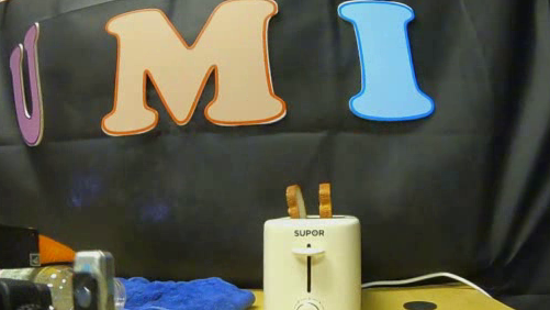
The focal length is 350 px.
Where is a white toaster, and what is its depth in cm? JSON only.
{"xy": [312, 256], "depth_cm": 42.0}
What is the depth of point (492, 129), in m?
0.561
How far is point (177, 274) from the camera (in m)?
0.721
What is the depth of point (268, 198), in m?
0.663
